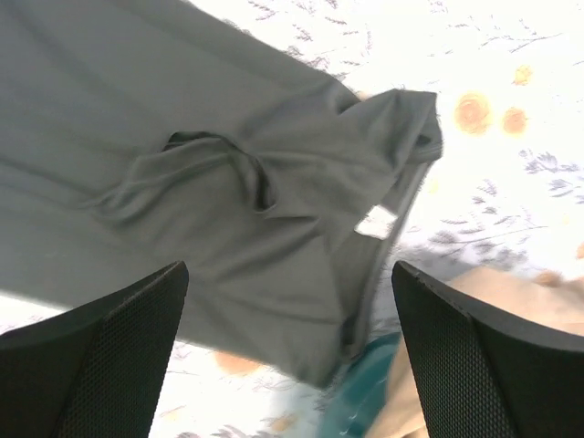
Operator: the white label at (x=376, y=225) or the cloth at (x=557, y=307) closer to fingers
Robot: the white label
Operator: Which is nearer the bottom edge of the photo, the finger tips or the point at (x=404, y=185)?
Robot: the finger tips
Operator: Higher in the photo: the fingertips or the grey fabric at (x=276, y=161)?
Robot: the grey fabric at (x=276, y=161)
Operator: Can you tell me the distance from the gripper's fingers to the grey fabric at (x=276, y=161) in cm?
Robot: about 13.3 cm
